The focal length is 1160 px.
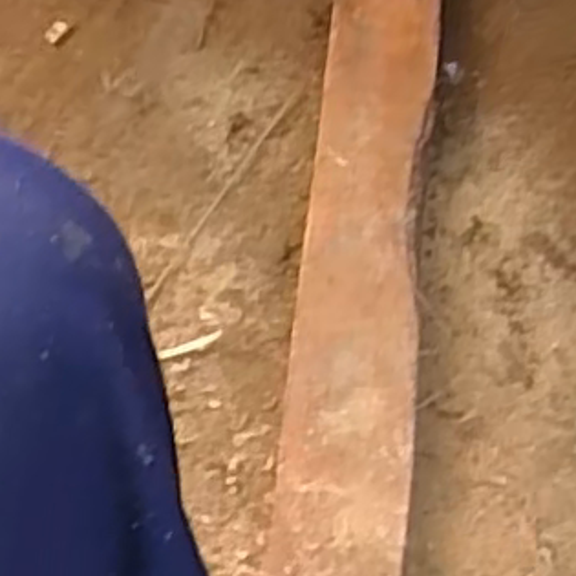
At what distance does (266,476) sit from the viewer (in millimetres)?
767

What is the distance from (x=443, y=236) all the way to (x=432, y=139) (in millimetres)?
85

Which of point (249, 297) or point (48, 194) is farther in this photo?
point (249, 297)

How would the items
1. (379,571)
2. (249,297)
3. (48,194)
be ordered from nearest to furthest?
(48,194), (379,571), (249,297)

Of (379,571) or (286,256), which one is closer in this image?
(379,571)

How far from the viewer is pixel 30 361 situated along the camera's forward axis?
11.96 inches

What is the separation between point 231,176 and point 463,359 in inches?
9.07

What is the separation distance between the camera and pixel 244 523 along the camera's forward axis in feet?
2.46

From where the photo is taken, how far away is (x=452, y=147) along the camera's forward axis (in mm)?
923

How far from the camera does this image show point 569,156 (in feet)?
3.04

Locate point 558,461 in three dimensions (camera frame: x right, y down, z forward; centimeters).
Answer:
(18.1, 11.6, 77.2)

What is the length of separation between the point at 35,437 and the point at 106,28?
71.2cm

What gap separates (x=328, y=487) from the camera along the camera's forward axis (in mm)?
724

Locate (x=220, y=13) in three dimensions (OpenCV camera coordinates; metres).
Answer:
(-0.056, -0.222, 0.983)

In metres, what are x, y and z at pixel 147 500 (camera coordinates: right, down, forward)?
(-0.040, 0.060, 0.323)

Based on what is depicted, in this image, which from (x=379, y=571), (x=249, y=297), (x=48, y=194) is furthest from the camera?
(x=249, y=297)

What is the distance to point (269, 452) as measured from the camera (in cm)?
77.7

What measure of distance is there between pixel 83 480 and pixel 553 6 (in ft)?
2.67

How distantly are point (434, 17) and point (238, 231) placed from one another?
235mm

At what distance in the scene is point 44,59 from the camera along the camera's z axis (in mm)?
942

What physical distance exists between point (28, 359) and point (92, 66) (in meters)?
0.66

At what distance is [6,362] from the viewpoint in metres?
0.30
